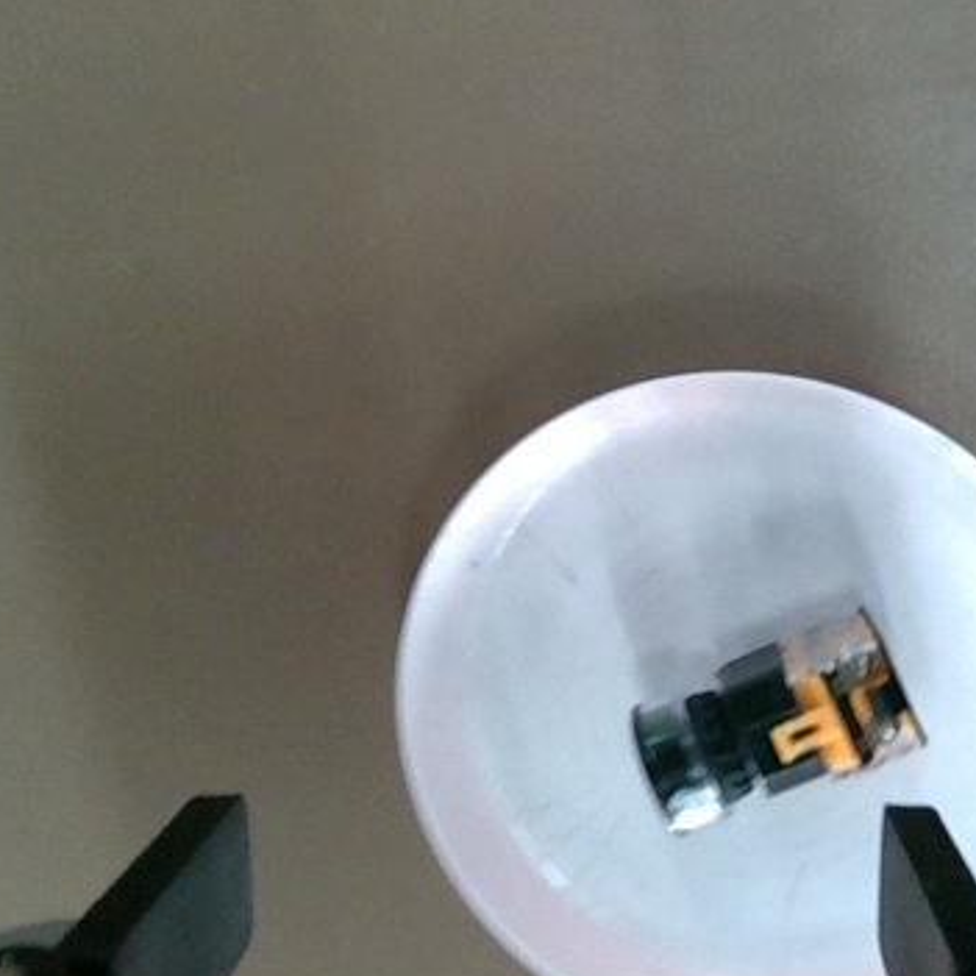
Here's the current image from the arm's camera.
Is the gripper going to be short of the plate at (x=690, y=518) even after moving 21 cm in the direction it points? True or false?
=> False.
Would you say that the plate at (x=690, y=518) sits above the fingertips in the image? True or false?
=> True.
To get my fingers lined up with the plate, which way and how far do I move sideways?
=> Right 2.4 cm.
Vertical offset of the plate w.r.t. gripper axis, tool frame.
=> Up 2.3 cm.
